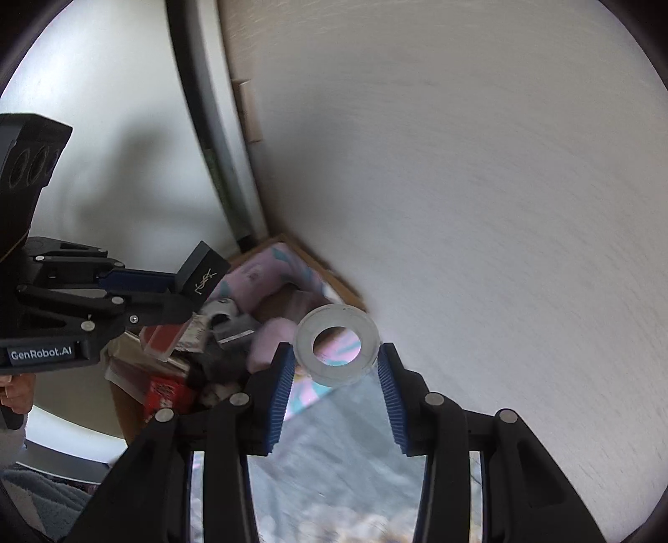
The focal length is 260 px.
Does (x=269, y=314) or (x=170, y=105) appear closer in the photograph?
(x=170, y=105)

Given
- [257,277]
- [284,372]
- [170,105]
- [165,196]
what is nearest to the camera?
[284,372]

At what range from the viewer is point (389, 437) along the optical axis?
28.2 cm

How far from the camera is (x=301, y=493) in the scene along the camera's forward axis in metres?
0.241

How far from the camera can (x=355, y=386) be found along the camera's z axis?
33.1 centimetres

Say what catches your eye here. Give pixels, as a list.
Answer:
- clear tape roll (336,345)
- box (125,409)
- white wall (480,188)
- bottle (163,338)

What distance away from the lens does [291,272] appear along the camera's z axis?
1.344ft

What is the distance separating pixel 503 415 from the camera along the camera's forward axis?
0.064m

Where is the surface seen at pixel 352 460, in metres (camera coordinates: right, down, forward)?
(0.025, 0.230, 0.267)

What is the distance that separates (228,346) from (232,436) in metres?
0.270

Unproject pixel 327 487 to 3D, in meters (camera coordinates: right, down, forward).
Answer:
(-0.008, 0.261, 0.245)

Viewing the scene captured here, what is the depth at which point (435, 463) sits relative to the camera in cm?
5.0

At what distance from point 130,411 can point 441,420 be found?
411mm

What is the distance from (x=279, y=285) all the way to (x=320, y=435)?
24.5cm

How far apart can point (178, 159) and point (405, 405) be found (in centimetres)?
34.5

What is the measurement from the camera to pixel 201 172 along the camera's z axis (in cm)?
29.1

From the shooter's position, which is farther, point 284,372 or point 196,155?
point 196,155

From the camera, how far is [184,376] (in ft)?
0.870
